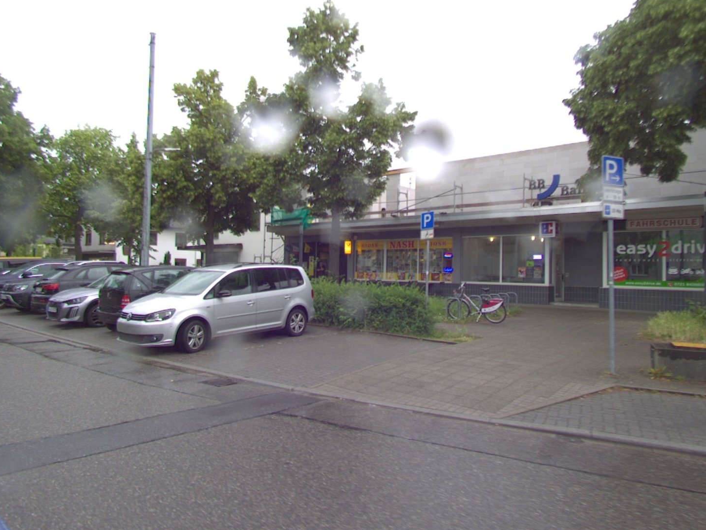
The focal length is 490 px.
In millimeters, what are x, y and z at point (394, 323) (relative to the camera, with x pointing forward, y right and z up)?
(11578, 976, -1351)

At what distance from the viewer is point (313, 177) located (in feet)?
69.7

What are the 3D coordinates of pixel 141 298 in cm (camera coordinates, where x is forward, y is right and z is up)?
(955, -412, -65)

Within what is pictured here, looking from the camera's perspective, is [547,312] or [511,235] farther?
[511,235]

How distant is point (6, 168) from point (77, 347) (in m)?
25.9

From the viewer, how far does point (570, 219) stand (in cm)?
1868

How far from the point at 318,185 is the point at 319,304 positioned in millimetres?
8543

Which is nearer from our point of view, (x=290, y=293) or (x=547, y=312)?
(x=290, y=293)

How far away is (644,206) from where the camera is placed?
1635cm

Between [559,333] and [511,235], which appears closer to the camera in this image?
[559,333]

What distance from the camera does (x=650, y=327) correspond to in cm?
1200

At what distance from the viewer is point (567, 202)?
18849 mm

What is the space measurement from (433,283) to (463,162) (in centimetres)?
565

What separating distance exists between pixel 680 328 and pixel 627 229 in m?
8.26

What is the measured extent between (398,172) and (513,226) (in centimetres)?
642

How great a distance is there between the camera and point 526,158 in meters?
20.1

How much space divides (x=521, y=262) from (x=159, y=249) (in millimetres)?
46832

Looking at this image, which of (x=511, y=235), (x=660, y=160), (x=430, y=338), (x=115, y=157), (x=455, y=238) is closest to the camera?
(x=430, y=338)

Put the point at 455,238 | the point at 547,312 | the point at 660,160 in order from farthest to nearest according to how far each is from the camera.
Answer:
the point at 455,238
the point at 547,312
the point at 660,160

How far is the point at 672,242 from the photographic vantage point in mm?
17170

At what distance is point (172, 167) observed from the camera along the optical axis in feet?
71.4

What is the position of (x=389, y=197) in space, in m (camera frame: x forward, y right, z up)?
(24.58, 1.86, 3.33)

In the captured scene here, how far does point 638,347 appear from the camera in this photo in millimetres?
9424
